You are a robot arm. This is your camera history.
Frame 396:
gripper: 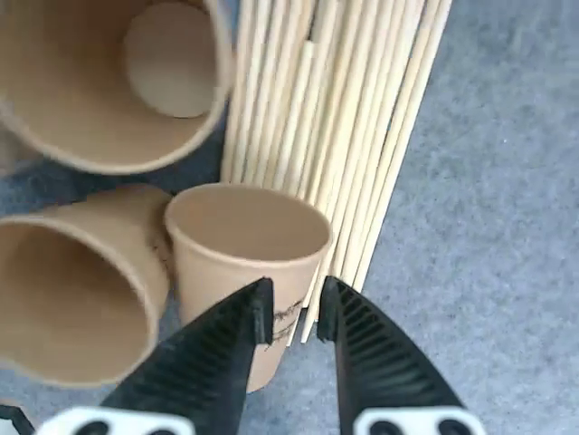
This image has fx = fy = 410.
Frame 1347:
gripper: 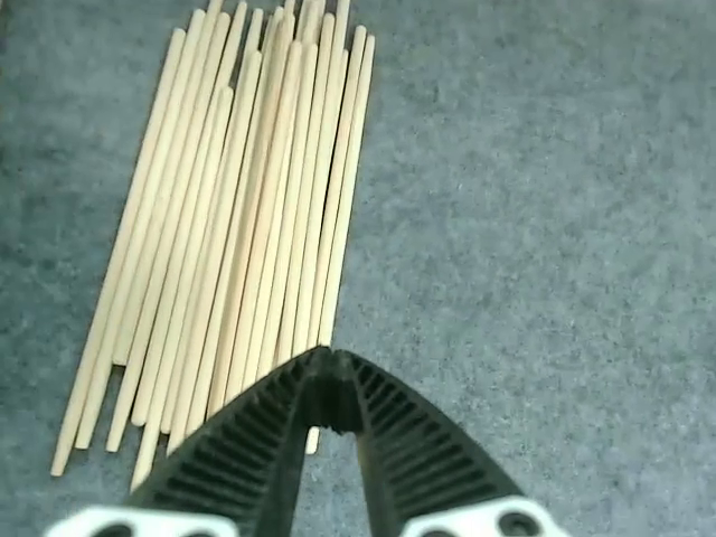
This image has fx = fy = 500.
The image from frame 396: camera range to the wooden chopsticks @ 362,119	20.5cm
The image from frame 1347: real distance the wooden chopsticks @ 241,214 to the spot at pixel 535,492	17.1cm
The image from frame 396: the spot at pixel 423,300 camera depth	25.0cm
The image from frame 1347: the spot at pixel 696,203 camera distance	25.7cm
